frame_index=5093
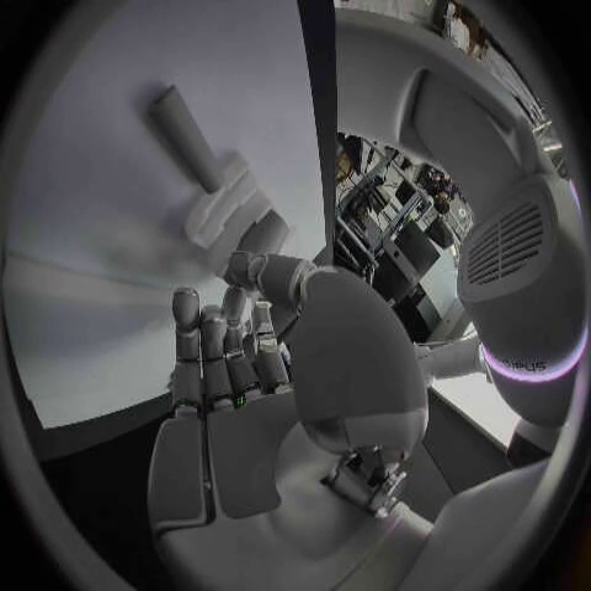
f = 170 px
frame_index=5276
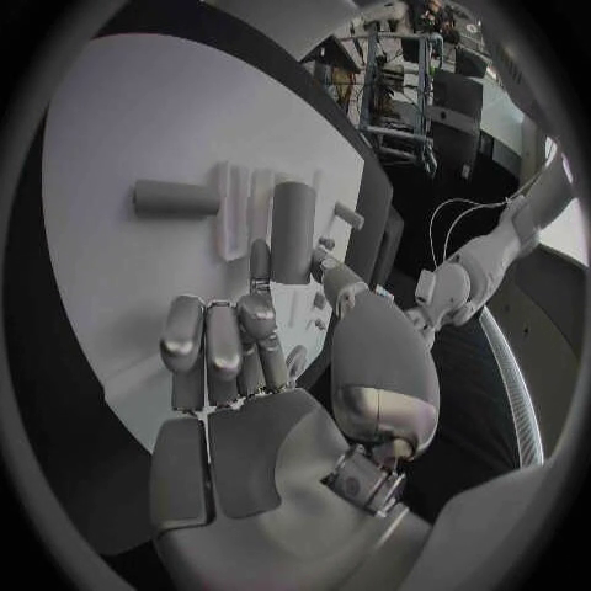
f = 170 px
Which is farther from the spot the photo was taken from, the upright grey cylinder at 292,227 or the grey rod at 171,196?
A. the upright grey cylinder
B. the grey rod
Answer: A
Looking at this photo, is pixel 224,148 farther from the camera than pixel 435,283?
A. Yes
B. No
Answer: B
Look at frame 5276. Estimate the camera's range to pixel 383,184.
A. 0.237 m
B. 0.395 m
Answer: B
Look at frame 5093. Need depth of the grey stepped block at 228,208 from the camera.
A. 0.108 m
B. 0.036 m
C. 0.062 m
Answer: A
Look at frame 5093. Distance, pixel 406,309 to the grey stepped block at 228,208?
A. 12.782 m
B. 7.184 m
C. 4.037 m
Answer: C
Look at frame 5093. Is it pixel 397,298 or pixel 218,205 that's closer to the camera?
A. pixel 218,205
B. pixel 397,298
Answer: A
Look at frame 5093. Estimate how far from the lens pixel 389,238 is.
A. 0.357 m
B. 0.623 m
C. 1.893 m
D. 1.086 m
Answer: D
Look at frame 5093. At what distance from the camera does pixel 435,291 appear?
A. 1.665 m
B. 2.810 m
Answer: B
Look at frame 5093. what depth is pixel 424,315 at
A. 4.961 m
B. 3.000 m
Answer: B
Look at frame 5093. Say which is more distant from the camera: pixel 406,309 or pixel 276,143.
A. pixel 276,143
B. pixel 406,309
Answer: B
